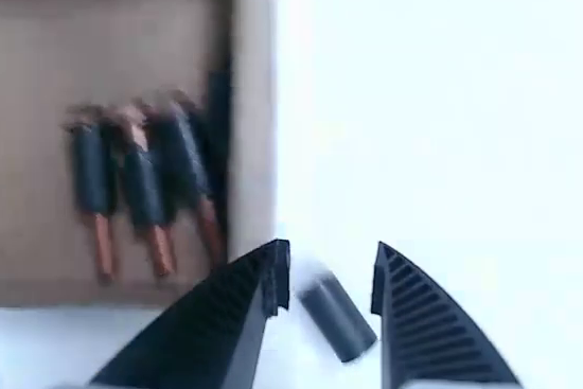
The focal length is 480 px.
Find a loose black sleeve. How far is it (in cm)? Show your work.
Location: (335, 322)
Endpoints: (311, 280), (362, 354)
Size in pixels = sqrt((362 - 311)**2 + (354 - 280)**2) = 90 px
Actual size ~ 3.4 cm
Distance from the camera = focal length * actual size / size in pixels = 480 * 3.4 / 90 = 18.1 cm
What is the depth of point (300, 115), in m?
0.21
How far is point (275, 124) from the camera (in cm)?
21.2
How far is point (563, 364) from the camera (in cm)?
19.3
